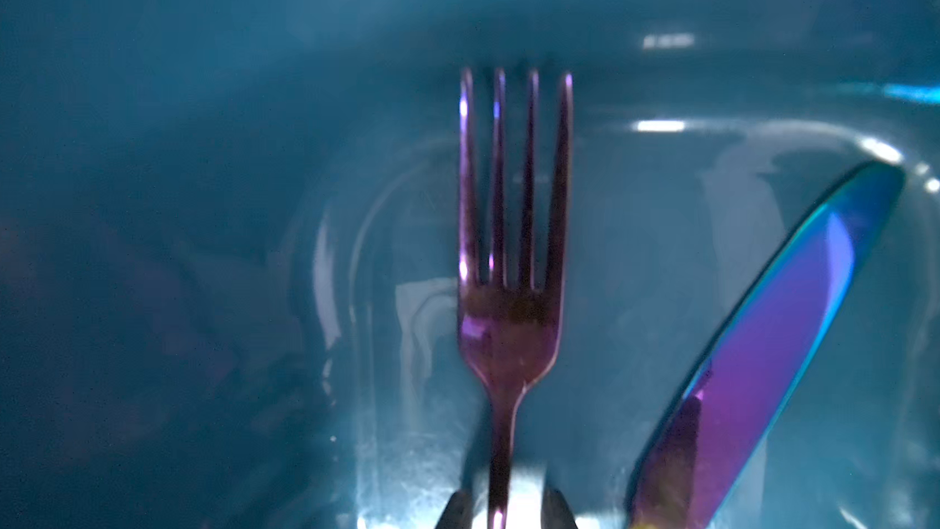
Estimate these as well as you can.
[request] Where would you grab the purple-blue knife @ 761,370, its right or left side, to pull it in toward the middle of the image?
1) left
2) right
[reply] 1) left
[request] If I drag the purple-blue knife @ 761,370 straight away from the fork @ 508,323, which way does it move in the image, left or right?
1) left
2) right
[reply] 2) right
